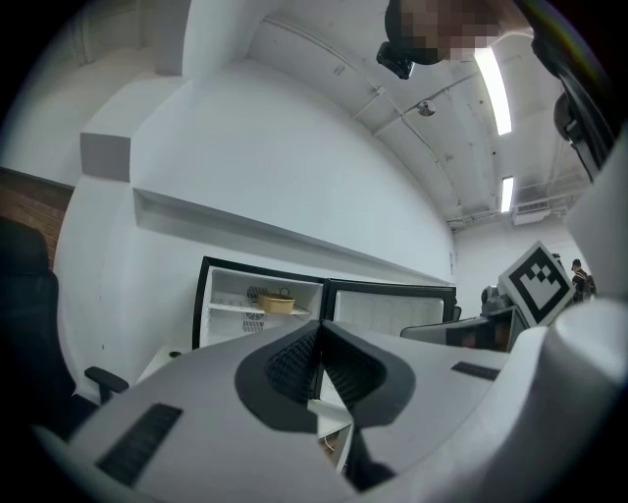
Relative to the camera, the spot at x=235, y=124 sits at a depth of 69 cm.
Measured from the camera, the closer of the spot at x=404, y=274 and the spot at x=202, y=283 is the spot at x=202, y=283.
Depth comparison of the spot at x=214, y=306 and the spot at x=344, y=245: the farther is the spot at x=344, y=245.
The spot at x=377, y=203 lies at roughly 133 cm from the camera.
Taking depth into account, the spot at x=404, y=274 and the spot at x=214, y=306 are 207 cm apart.
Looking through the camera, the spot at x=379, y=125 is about 145 cm away.
